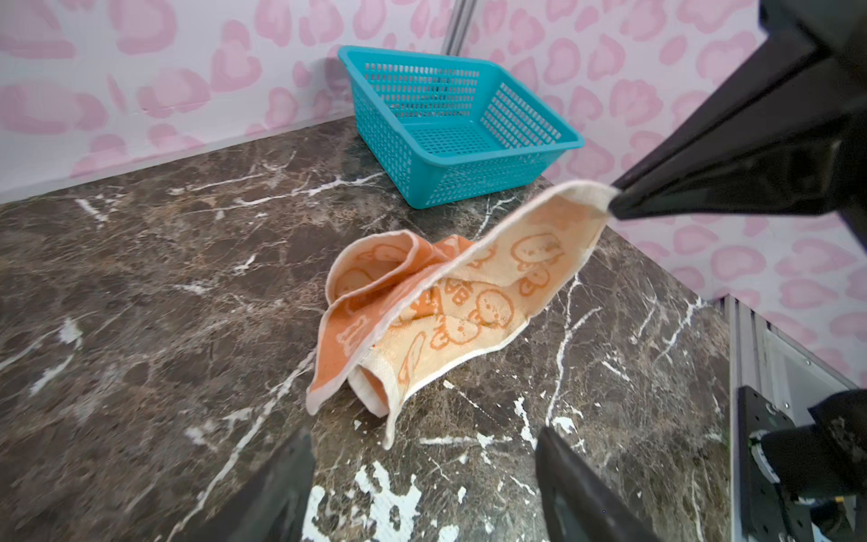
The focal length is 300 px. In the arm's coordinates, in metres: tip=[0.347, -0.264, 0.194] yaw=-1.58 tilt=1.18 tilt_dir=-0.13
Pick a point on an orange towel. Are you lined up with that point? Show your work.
Orange towel: at (429, 306)
Going straight down, the gripper lands at: (349, 503)
Offset right in the image ≈ 0.049 m
Offset up in the image ≈ 0.137 m
Image right, in the arm's axes = (cos(yaw), sin(yaw)) = (cos(-1.58), sin(-1.58)) = (-0.009, -1.000)
Image up, in the arm's axes = (-sin(yaw), cos(yaw)) = (1.000, -0.009)
Move = offset right × image right + offset up × image up = 0.049 × (-0.009, -1.000) + 0.137 × (1.000, -0.009) = (0.137, -0.050) m
Target = tip + move = (0.347, -0.264) + (0.137, -0.050) = (0.484, -0.314) m
Distance to move = √(0.137² + (-0.050)²) = 0.146 m
Lined up (within 0.02 m)? 0.146 ≥ 0.02, so no
